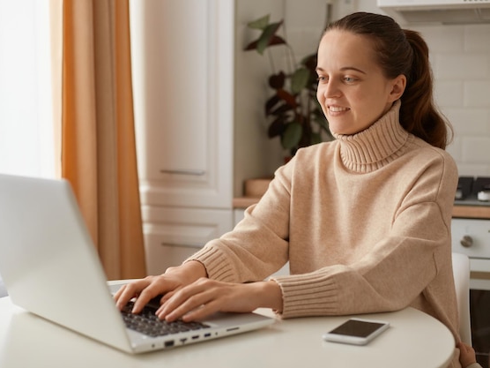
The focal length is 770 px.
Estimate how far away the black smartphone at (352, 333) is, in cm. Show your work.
Edges: (323, 338), (389, 324)
Physical size across the line of sight ≈ 9.9 cm
Apparent size = sqrt((389 - 323)^2 + (338 - 324)^2) = 67 px
Distance = focal length * physical size / apparent size = 770 * 9.9 / 67 = 113.8 cm
